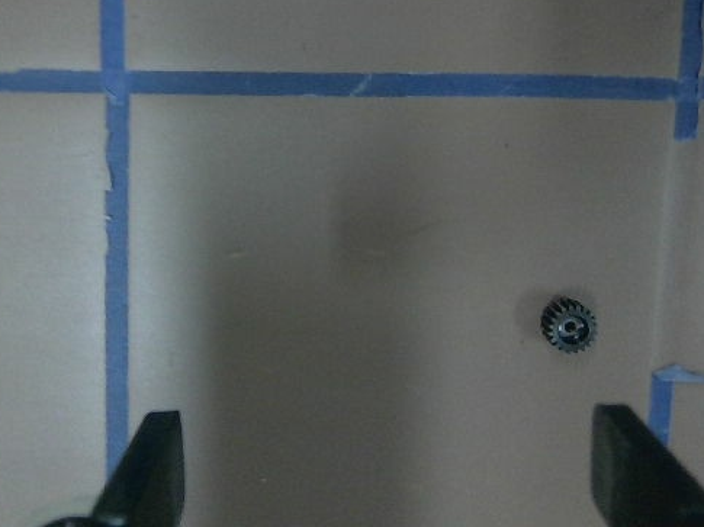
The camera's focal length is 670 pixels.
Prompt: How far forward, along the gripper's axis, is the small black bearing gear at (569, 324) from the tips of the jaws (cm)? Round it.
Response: Approx. 13 centimeters

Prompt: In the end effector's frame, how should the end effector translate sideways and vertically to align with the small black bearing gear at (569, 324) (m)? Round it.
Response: 0.09 meters right, then 0.02 meters down

